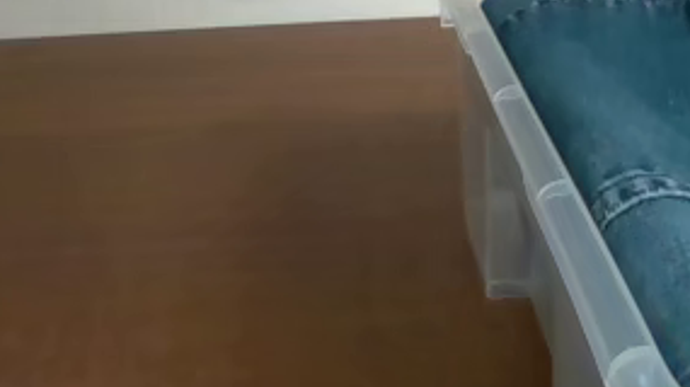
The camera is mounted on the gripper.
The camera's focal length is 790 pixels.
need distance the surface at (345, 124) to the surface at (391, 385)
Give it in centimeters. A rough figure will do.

around 21 centimeters

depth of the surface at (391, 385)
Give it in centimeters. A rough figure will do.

around 32 centimeters

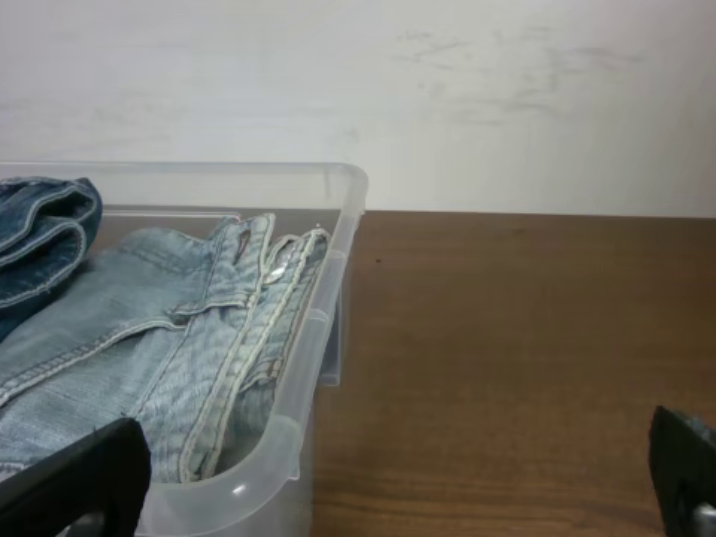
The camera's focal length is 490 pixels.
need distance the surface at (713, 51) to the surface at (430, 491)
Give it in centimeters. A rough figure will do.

around 54 centimeters

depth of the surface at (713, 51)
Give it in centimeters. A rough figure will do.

around 50 centimeters

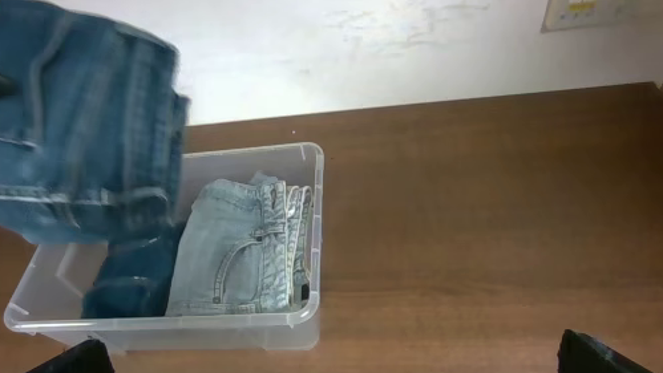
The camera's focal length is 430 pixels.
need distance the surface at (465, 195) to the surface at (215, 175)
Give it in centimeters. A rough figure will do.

around 40 centimeters

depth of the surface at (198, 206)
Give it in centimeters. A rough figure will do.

around 64 centimeters

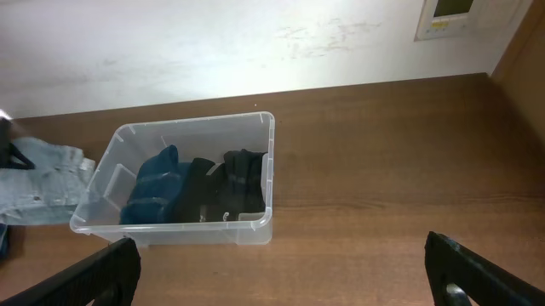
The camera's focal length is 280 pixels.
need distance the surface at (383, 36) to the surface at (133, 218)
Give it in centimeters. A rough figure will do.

around 76 centimeters

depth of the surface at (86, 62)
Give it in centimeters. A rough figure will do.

around 82 centimeters

